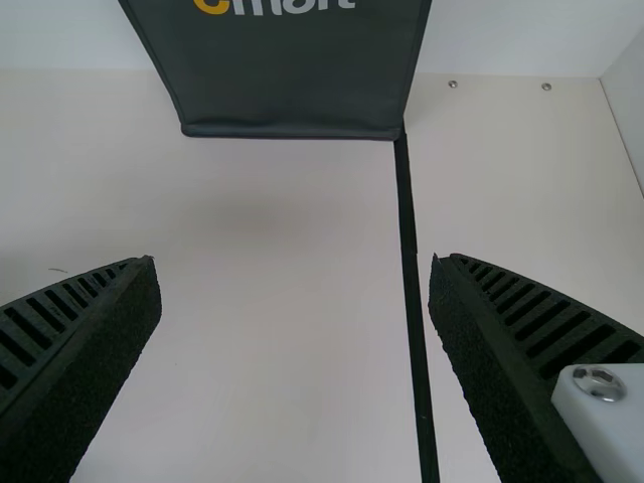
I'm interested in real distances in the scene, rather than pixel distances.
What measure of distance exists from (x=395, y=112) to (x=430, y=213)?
0.450 feet

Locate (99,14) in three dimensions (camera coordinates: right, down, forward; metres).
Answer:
(-0.291, -0.295, 0.509)

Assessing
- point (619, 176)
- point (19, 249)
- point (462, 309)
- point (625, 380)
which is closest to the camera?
point (625, 380)

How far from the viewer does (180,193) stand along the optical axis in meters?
0.500

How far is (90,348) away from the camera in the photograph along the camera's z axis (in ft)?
0.261

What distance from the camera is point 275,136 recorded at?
533 millimetres

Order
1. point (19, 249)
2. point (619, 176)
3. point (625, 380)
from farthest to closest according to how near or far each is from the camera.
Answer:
point (619, 176), point (19, 249), point (625, 380)

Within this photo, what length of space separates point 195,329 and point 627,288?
49.5 centimetres

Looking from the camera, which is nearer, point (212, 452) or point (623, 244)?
point (212, 452)

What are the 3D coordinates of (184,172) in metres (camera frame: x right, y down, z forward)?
(-0.180, -0.089, 0.513)

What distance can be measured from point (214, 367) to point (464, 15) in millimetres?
526

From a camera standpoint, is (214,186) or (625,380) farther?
(214,186)

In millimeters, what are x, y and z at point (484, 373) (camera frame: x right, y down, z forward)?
(33, 27, 81)

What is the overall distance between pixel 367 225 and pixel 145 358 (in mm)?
290

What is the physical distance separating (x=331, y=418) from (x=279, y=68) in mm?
380

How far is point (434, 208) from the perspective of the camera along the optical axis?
49.5 centimetres

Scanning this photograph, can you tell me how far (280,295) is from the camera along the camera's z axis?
0.447 m

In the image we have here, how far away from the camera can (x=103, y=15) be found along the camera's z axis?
51.0cm

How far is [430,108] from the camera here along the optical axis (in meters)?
0.564

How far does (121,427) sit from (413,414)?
0.957 ft

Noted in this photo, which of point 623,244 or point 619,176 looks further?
point 619,176

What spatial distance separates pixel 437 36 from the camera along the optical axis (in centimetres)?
53.6

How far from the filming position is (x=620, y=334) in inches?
2.93
